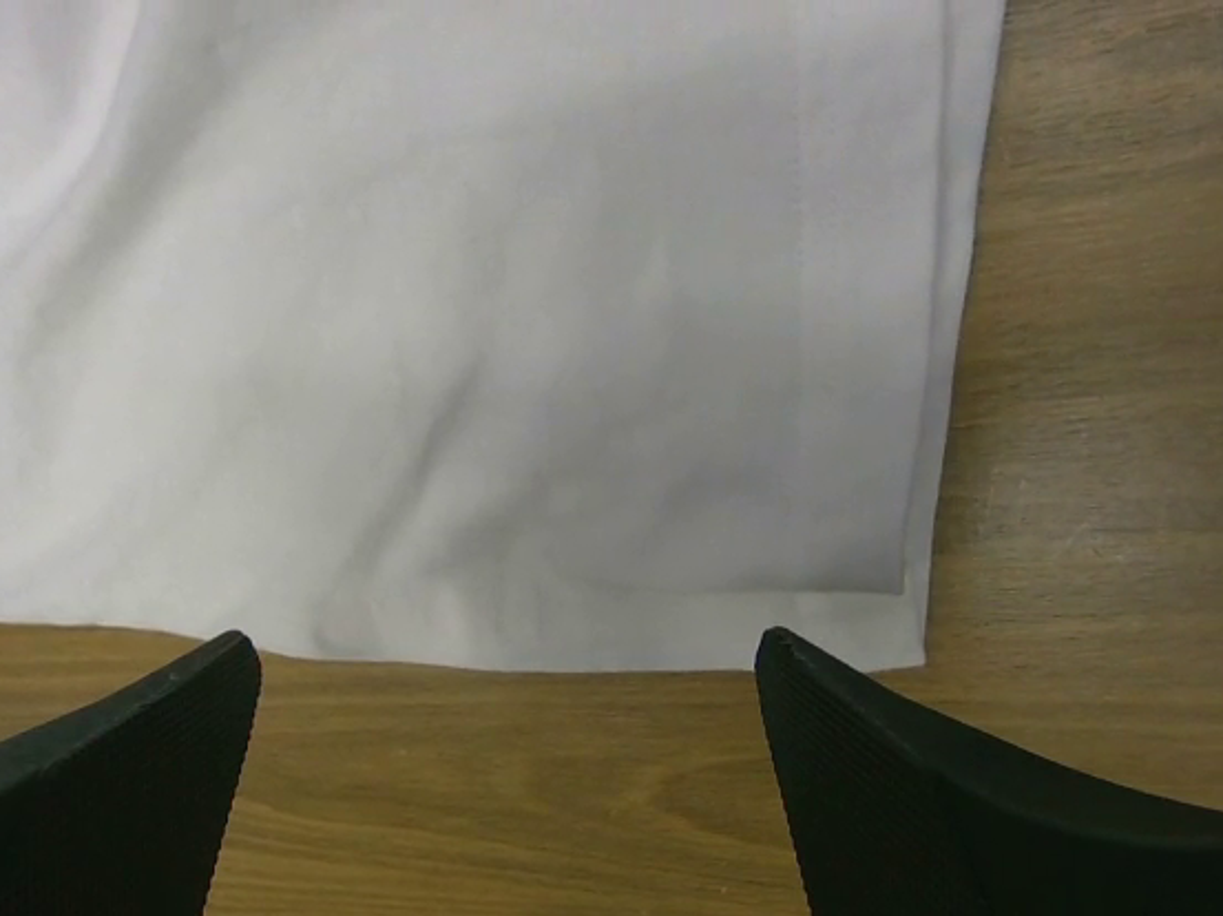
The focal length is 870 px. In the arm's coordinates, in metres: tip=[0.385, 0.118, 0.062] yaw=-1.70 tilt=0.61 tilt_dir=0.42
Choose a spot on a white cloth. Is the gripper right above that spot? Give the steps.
White cloth: at (474, 332)
Going straight down, the gripper lands at: (580, 556)
Gap right in the image ≈ -0.022 m
Gap up in the image ≈ 0.048 m
Image right, in the arm's axes = (cos(yaw), sin(yaw)) = (cos(-1.70), sin(-1.70)) = (-0.129, -0.992)
Image up, in the arm's axes = (-sin(yaw), cos(yaw)) = (0.992, -0.129)
Move = gap right × image right + gap up × image up = -0.022 × (-0.129, -0.992) + 0.048 × (0.992, -0.129) = (0.050, 0.016) m
Target = tip + move = (0.385, 0.118) + (0.050, 0.016) = (0.435, 0.134) m
Distance to move = √(0.050² + 0.016²) = 0.052 m
Lined up (within 0.02 m)? 0.052 ≥ 0.02, so no
